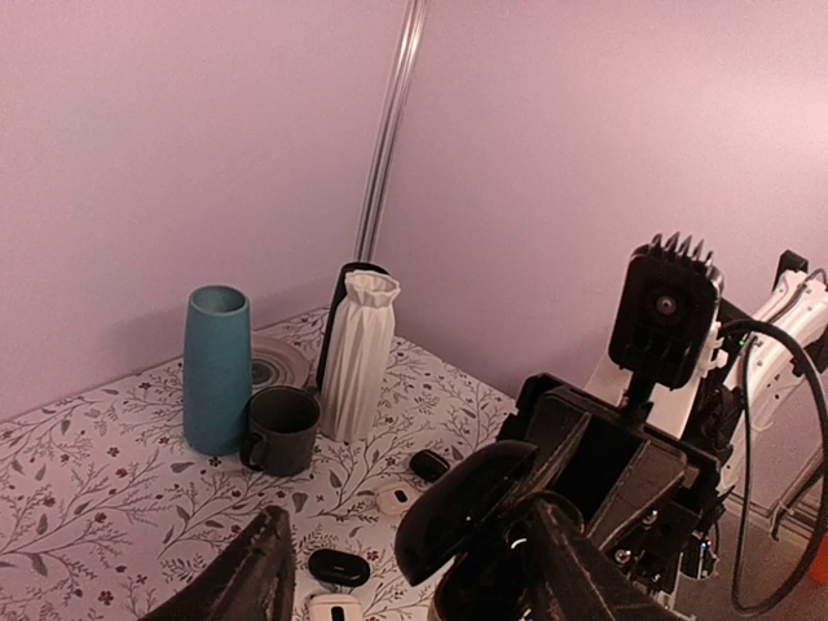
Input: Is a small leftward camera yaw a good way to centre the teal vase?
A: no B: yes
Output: B
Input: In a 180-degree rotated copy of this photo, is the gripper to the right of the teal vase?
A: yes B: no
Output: B
